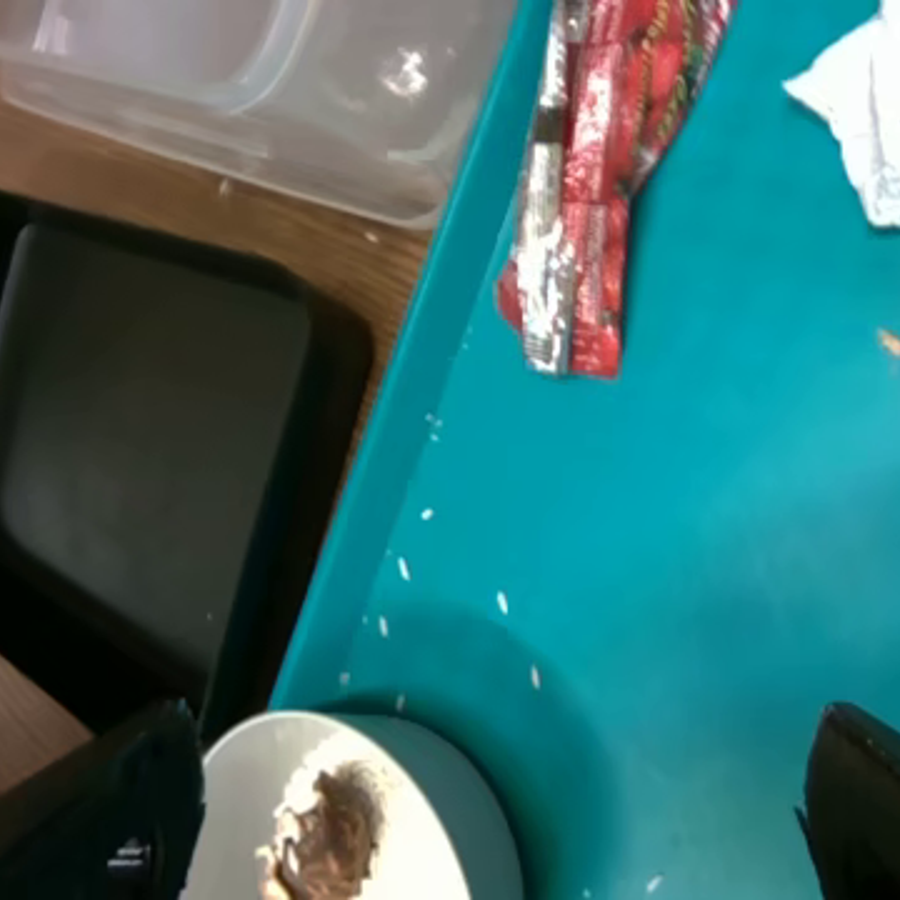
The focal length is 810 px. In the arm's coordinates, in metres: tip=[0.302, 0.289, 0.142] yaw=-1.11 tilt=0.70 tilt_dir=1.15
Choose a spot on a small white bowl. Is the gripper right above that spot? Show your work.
Small white bowl: at (253, 758)
Spot straight below the gripper: (752, 617)
Error right in the picture ≈ -0.153 m
Error up in the picture ≈ -0.051 m
Picture right, in the arm's axes = (cos(yaw), sin(yaw)) = (cos(-1.11), sin(-1.11)) = (0.445, -0.896)
Picture up, in the arm's axes = (-sin(yaw), cos(yaw)) = (0.896, 0.445)
Move = error right * picture right + error up * picture up = -0.153 * (0.445, -0.896) + (-0.051) * (0.896, 0.445) = (-0.114, 0.114) m
Goal = tip + move = (0.302, 0.289) + (-0.114, 0.114) = (0.188, 0.403) m
Distance to move = sqrt((-0.114)^2 + 0.114^2) = 0.161 m
Lined up (within 0.02 m)? 0.161 >= 0.02, so no
